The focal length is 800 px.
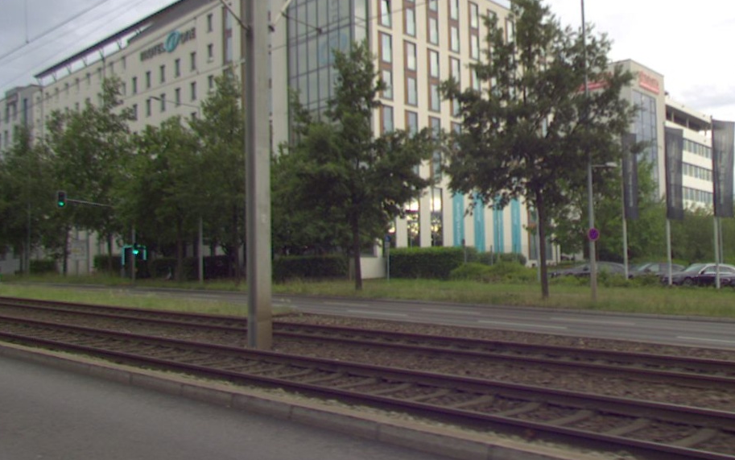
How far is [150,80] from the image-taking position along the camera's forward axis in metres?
81.6

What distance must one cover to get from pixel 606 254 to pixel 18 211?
5481 cm

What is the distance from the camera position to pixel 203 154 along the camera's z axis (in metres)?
49.9

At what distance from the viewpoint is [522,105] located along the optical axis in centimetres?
3097

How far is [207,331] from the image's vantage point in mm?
17543

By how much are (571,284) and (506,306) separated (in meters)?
12.1

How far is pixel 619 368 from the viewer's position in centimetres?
975

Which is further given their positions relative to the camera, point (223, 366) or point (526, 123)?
point (526, 123)

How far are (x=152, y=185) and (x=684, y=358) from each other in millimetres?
44772

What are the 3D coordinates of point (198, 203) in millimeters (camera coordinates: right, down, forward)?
(-9468, -1466, 48264)

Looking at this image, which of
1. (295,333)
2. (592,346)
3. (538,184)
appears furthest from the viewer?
(538,184)

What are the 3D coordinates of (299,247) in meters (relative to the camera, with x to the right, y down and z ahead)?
(-4.45, 1.20, 56.77)

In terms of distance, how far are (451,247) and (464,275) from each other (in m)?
16.2

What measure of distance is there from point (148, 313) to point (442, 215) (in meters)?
43.2

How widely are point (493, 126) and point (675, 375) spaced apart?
19.2 metres

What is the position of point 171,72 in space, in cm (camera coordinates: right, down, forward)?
(-1772, -1424, 7857)

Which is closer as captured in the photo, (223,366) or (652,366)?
(652,366)

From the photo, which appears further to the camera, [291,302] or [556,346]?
[291,302]

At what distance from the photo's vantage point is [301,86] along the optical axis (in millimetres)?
64815

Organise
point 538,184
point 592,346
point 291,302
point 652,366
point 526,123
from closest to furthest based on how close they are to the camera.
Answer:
1. point 652,366
2. point 592,346
3. point 526,123
4. point 538,184
5. point 291,302

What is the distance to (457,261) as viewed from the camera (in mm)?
54090

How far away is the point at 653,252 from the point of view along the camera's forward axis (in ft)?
200

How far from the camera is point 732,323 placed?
21.6 m
